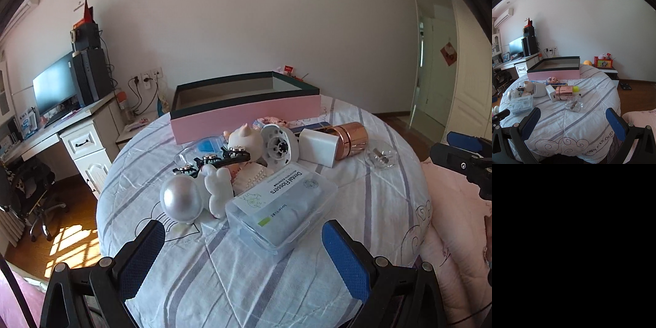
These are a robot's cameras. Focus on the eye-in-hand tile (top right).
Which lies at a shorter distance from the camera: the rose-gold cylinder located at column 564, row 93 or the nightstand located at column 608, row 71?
The rose-gold cylinder

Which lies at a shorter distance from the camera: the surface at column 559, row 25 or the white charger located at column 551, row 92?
The white charger located at column 551, row 92

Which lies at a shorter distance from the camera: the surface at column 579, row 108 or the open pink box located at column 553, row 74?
The surface at column 579, row 108

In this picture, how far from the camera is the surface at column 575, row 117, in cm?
18.5 centimeters

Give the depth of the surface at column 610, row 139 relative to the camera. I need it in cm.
14.6 centimeters

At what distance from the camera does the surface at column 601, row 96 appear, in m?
0.247 meters

